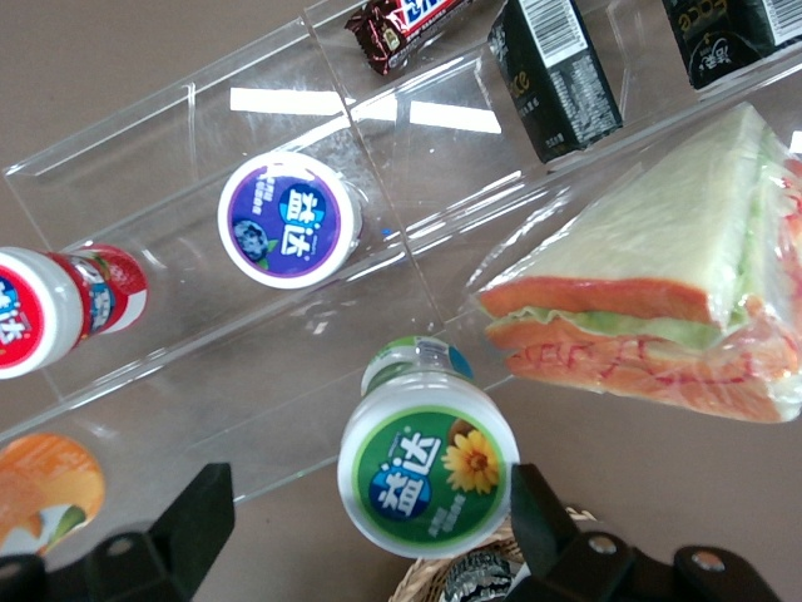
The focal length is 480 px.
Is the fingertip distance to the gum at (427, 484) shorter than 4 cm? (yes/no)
Yes.
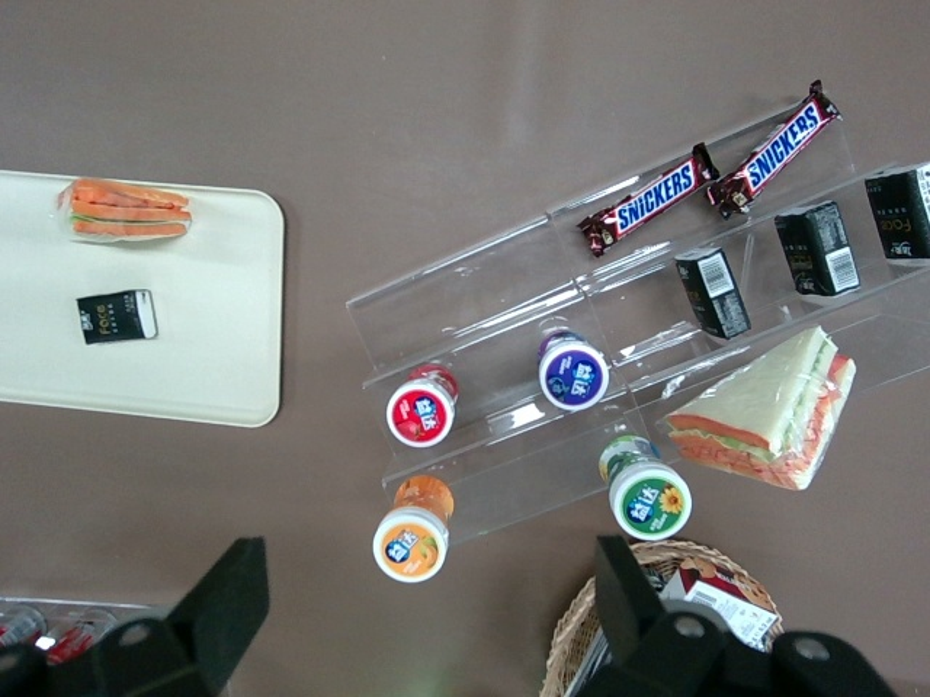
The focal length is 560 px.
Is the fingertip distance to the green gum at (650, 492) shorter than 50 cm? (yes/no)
Yes.
